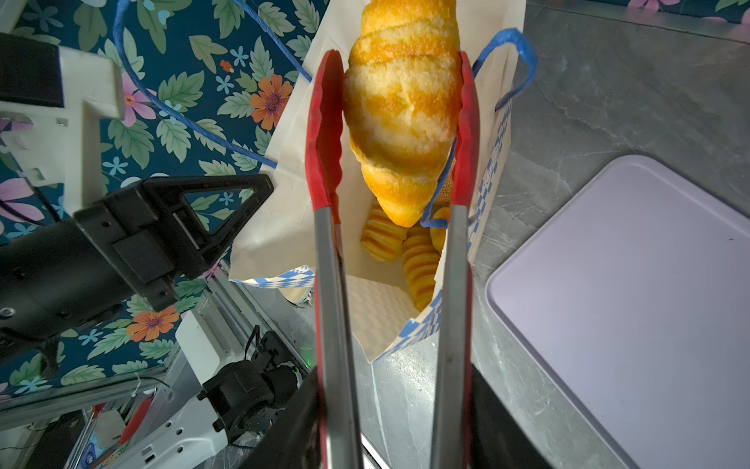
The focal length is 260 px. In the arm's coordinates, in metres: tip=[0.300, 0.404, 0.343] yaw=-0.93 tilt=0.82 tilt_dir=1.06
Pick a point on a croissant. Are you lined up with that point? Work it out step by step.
Croissant: at (401, 114)
Spot straight below the gripper: (389, 376)
Gap right in the image ≈ 0.007 m
Gap up in the image ≈ 0.100 m
Image right, in the arm's axes = (cos(yaw), sin(yaw)) = (cos(-0.93), sin(-0.93)) = (0.598, -0.802)
Image up, in the arm's axes = (-sin(yaw), cos(yaw)) = (0.802, 0.598)
Move = gap right × image right + gap up × image up = 0.007 × (0.598, -0.802) + 0.100 × (0.802, 0.598) = (0.084, 0.054) m
Target = tip + move = (0.300, 0.404) + (0.084, 0.054) = (0.384, 0.458) m
Distance to move = √(0.084² + 0.054²) = 0.100 m
Lined up (within 0.02 m)? 0.100 ≥ 0.02, so no
